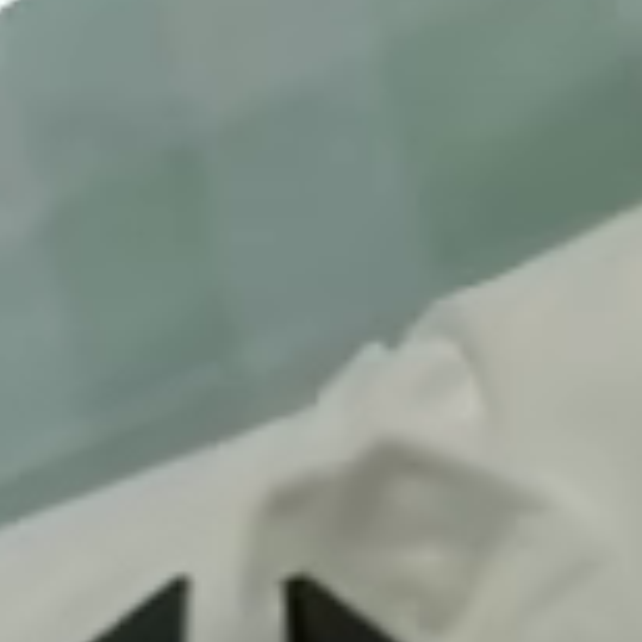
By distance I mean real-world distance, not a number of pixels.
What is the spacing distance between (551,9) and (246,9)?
0.06 metres

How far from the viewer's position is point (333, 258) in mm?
260

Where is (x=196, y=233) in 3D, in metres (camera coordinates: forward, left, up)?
(0.279, 0.024, 0.017)

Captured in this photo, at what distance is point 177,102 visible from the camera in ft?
0.94

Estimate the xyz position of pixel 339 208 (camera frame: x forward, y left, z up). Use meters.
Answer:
(0.261, -0.003, 0.020)

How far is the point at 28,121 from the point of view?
0.31m

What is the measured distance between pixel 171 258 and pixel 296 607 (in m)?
0.11

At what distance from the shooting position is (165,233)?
0.28m

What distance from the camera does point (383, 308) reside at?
0.838 ft

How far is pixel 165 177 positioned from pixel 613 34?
9.3 centimetres

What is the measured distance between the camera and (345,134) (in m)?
0.26

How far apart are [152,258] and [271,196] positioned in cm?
3.0

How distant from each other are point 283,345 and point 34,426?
0.06 m

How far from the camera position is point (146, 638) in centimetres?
16.8

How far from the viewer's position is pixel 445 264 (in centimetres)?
25.0

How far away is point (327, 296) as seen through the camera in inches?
10.24

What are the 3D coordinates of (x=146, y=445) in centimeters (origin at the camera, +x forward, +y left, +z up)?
(28.1, 3.5, -2.5)

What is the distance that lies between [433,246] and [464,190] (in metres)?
0.01
